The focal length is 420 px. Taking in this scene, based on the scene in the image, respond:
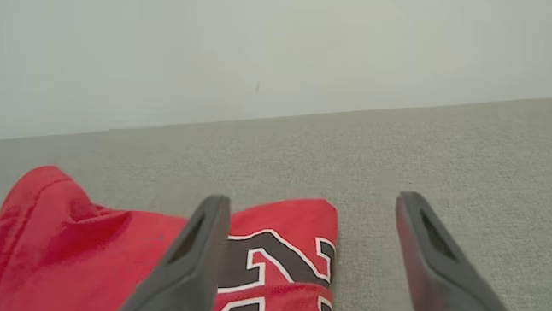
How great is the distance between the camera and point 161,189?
0.376 meters

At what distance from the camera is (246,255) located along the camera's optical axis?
22.4 centimetres

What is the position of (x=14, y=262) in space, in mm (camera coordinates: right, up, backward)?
(-149, -61, -248)

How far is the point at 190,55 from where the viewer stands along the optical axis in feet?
2.107

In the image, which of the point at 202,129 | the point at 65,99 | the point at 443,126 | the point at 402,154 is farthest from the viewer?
the point at 65,99

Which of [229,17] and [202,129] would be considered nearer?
[202,129]

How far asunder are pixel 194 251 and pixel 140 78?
62.5 centimetres

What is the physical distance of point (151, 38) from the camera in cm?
64.1

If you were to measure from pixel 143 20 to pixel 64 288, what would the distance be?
481 millimetres

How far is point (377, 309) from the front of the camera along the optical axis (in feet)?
0.728

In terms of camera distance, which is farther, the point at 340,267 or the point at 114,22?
the point at 114,22

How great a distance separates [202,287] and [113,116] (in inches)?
26.41

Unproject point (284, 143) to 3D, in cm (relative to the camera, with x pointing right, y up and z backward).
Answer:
(0.9, 1.3, -42.3)

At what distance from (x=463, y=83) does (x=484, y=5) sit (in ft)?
0.345

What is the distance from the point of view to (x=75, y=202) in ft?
0.854

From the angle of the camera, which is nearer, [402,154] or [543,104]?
[402,154]

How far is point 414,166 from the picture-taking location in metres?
0.340

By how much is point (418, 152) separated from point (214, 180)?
18.0 cm

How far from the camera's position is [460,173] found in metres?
0.317

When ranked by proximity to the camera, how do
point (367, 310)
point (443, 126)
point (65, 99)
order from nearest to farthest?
point (367, 310), point (443, 126), point (65, 99)

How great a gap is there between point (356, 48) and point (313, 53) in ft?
0.205

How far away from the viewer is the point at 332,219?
0.257 m

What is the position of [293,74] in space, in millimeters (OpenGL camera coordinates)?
(27, 119, -628)
